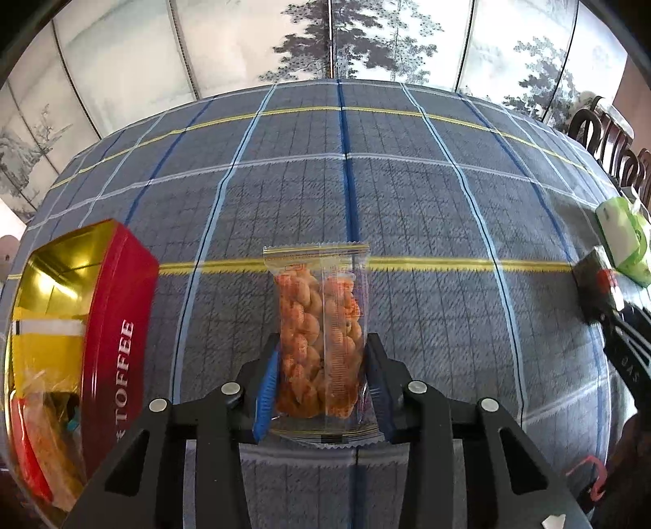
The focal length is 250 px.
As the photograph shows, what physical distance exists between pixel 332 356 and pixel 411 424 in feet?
0.15

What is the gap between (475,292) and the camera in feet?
0.46

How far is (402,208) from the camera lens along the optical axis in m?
0.17

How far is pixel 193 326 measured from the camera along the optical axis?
0.13 m

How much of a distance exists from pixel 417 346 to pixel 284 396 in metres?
0.07

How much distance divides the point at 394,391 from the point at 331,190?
14.9cm

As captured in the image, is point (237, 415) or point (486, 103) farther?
point (486, 103)

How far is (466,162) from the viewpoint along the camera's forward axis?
0.20 meters

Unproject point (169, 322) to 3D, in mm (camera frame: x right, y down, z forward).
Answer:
(-98, 29, 136)

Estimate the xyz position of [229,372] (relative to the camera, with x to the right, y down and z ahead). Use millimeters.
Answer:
(-51, 52, 122)

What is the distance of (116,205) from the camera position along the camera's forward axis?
196mm

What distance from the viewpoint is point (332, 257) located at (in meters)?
0.13

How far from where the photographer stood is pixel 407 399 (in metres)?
0.07

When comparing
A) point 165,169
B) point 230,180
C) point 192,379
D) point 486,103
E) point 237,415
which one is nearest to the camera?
point 237,415

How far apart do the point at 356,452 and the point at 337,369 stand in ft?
0.16

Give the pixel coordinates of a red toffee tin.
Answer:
(102,326)

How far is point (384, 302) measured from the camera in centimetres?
13.8

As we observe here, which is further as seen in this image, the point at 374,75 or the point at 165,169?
the point at 374,75
